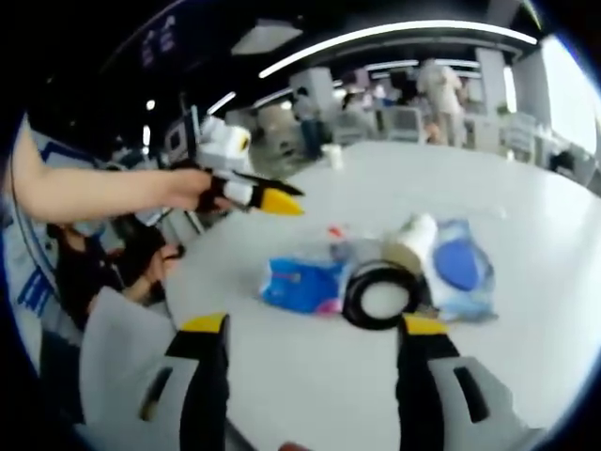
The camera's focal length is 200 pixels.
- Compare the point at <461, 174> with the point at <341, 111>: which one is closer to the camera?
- the point at <461, 174>
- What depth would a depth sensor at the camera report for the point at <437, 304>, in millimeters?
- ~196 millimeters
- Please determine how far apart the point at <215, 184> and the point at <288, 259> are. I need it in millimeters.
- ~157 millimeters
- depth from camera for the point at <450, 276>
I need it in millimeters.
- ~233 millimeters
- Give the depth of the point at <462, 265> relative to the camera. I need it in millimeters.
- ~240 millimeters
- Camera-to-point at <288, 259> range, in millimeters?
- ~309 millimeters
